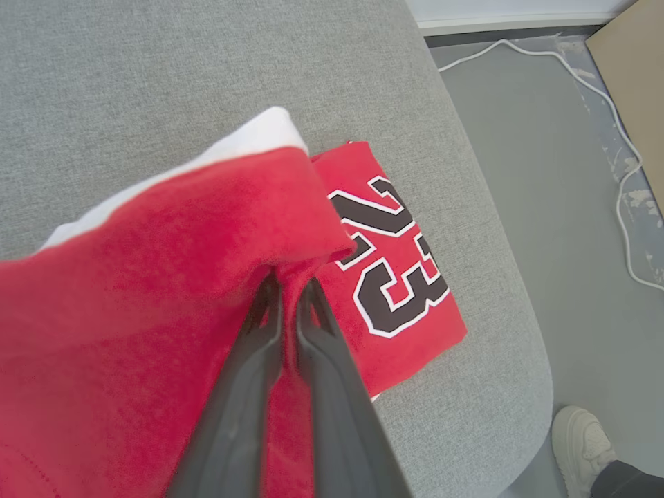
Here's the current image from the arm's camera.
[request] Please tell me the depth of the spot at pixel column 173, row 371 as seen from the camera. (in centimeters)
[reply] 13.9
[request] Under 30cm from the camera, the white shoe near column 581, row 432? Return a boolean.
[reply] False
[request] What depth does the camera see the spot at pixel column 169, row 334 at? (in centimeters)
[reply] 13.7
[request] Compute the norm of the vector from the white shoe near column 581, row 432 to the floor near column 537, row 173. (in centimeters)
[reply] 52.1
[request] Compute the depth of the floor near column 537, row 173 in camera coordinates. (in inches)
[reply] 29.8
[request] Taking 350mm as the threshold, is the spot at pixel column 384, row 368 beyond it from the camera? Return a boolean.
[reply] False
